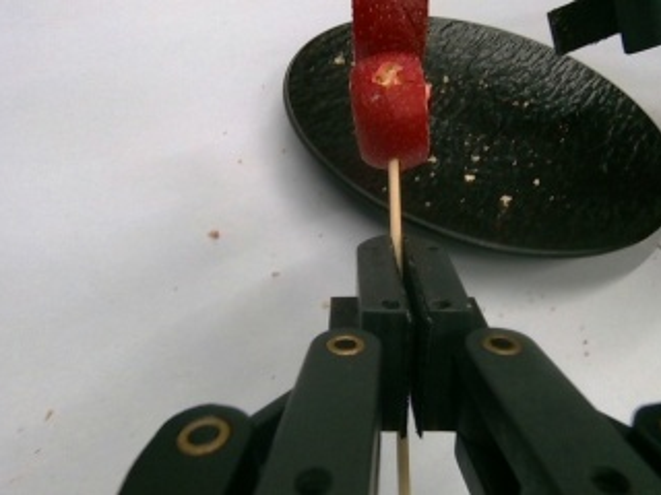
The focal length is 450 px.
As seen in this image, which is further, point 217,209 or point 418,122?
point 217,209

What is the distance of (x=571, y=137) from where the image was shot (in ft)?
0.810

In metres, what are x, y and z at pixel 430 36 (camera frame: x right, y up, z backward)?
(0.067, 0.140, -0.293)

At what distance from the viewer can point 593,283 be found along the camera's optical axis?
0.192m

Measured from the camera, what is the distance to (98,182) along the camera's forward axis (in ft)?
0.658

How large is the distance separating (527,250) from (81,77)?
24.6 cm

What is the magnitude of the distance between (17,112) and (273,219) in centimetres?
14.3

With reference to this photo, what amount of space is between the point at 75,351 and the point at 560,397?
149mm

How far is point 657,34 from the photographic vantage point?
0.153m

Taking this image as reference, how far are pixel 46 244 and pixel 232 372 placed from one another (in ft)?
0.301

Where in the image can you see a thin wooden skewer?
[393, 203]

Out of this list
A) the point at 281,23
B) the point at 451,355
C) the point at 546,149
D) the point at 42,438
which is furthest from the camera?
the point at 281,23

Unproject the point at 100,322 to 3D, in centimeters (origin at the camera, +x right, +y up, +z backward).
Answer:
(-7.9, -2.6, -15.8)

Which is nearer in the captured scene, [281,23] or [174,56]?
[174,56]

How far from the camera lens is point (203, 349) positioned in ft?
0.510

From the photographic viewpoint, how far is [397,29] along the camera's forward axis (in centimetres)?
9.8

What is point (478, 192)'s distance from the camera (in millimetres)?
207

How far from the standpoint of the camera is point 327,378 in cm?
6.2
